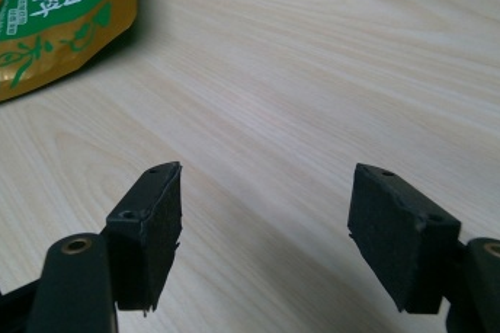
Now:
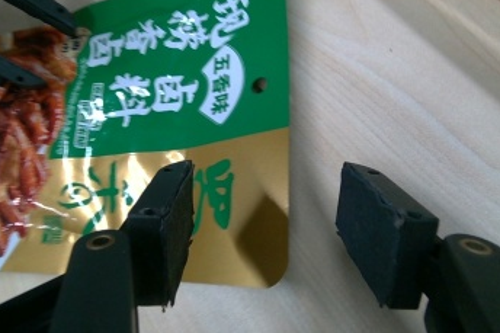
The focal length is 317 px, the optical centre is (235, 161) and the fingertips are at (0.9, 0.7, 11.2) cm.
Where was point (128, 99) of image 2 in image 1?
[46, 4]
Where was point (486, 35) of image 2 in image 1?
out of view
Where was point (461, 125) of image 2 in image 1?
out of view
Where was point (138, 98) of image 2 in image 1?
[54, 2]
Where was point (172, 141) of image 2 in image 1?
[78, 13]
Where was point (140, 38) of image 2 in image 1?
out of view
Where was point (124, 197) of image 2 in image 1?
[46, 48]
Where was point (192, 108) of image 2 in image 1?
out of view
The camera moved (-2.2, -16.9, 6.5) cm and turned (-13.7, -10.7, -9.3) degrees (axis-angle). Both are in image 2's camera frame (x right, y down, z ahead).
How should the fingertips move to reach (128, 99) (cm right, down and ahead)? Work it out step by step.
In image 1: (46, 4)
Lens distortion: small
With the camera's turn undone = (46, 4) rotated by (13.7, 10.7, 9.3) degrees = (130, -113)
Disparity in y = -113 − 99 = -212 px
Pixels from centre = -113 − 161 = -274 px
Depth = (focal length × move down − pixels from centre × move ahead) / disparity = (317 × (-16.9) − (-274) × 6.5) / (-212) = (-5357.3 − (-1781)) / (-212) = -3576.3 / (-212) = 16.9 cm
Right of the camera = (x − centre x) × depth / focal length = (128 − 235) × 16.9 / 317 = -5.7 cm
Down from the camera = (y − centre y) × depth / focal length = (99 − 161) × 16.9 / 317 = -3.3 cm
From the fingertips = (right, down, depth) − fingertips = (-5.7, -3.3, 16.9) − (0.9, 0.7, 11.2) = (-6.6, -4.0, 5.7) cm
Would closing now pinch that exact spot? no
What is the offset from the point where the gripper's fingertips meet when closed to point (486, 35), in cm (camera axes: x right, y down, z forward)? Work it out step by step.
In image 1: out of view, so can't triangulate
Depth ≈ 12.1 cm
Right of the camera = (x − centre x) × depth / focal length = (486 − 235) × 12.1 / 317 = 9.6 cm
Down from the camera = (y − centre y) × depth / focal length = (35 − 161) × 12.1 / 317 = -4.8 cm
From the fingertips = (right, down, depth) − fingertips = (9.6, -4.8, 12.1) − (0.9, 0.7, 11.2) = (8.7, -5.5, 0.9) cm
Would closing now pinch that exact spot? no
